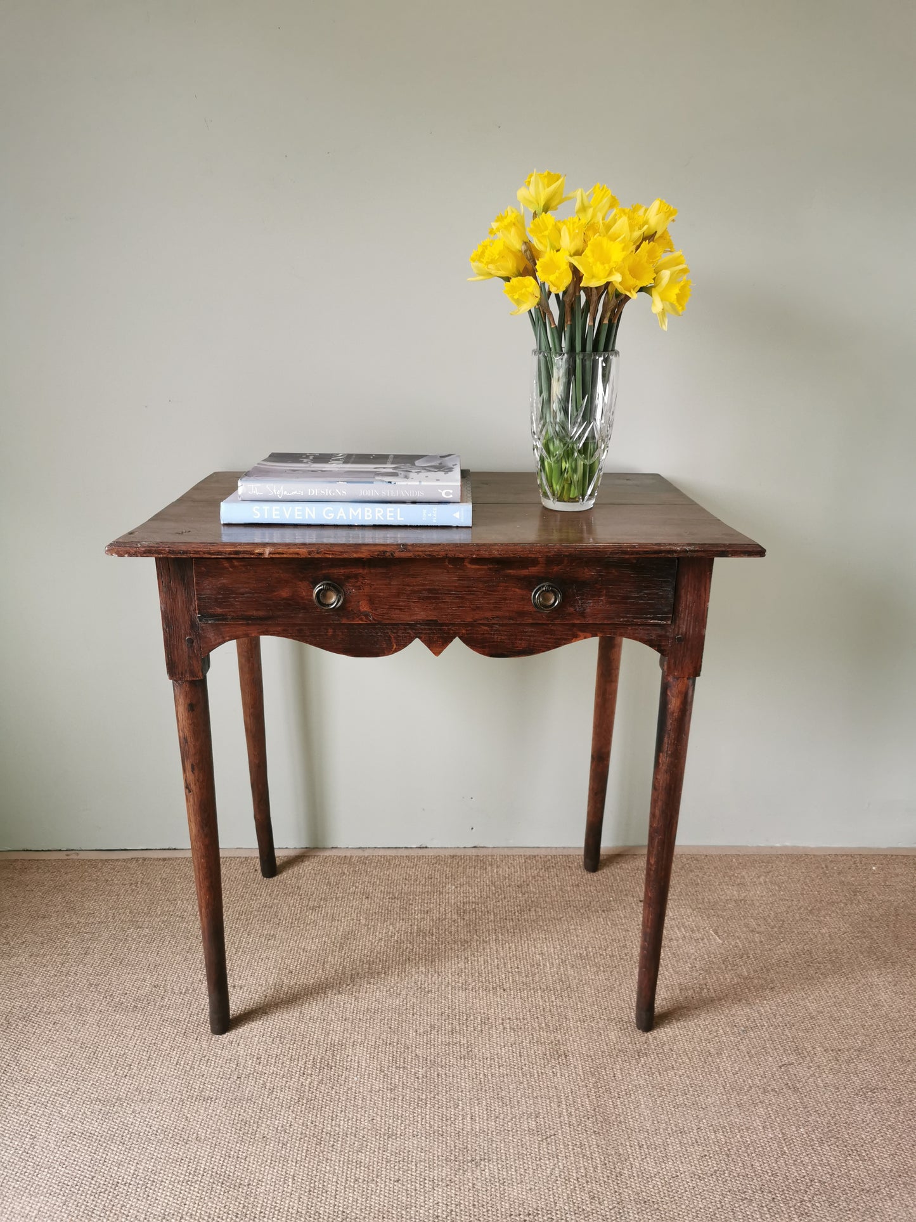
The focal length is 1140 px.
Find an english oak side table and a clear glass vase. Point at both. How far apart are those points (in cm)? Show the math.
English oak side table: pixel (438, 604), depth ≈ 139.9 cm
Clear glass vase: pixel (572, 423), depth ≈ 144.8 cm
Gap across the image ≈ 28.5 cm
Depth gap = 144.8 - 139.9 = 4.9 cm
Straight-line distance = sqrt(gap across the image^2 + depth gap^2) = sqrt(28.5^2 + 4.9^2) = 28.9 cm
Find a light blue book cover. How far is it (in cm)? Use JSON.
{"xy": [345, 513], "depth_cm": 138.9}
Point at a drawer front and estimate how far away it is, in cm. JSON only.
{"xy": [436, 590], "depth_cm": 139.3}
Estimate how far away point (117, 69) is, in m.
1.612
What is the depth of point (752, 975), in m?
1.672
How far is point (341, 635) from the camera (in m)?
1.415
